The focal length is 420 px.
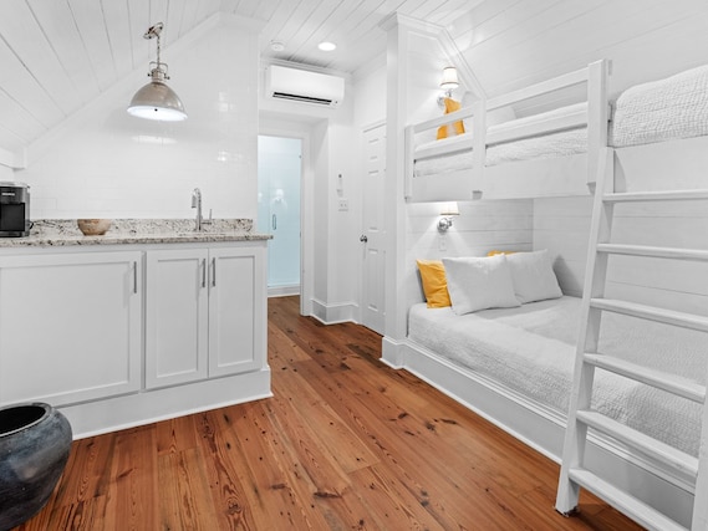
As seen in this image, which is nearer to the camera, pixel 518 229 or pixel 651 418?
pixel 651 418

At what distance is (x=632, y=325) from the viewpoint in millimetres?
2616

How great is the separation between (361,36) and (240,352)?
109 inches

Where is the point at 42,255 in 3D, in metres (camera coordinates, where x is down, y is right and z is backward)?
(-0.05, -1.51, -2.06)

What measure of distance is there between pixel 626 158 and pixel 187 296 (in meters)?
2.28

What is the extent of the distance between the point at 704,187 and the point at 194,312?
9.66ft

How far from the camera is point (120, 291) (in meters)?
2.24

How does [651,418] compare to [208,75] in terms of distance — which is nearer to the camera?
[651,418]

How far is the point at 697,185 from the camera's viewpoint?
231 centimetres

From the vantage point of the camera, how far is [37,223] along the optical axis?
8.57ft

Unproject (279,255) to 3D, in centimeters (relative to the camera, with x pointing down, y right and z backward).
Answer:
(-15, -112, -634)

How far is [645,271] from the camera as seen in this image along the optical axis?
3054 millimetres

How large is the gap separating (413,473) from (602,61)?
78.5 inches

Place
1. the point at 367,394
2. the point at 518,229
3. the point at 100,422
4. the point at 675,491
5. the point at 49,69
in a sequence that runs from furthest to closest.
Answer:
the point at 518,229, the point at 367,394, the point at 100,422, the point at 49,69, the point at 675,491

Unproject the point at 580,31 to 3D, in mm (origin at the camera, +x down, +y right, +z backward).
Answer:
(-1458, 1413, -2622)

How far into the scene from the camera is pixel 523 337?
2.38 meters

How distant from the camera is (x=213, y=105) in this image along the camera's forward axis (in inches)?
121

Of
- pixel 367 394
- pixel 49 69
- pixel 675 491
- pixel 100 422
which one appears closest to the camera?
pixel 675 491

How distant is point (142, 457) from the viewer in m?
2.01

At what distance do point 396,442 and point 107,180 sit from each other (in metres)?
2.45

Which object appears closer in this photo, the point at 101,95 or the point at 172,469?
the point at 172,469

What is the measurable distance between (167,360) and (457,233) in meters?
2.35

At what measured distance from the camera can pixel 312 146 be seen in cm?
473
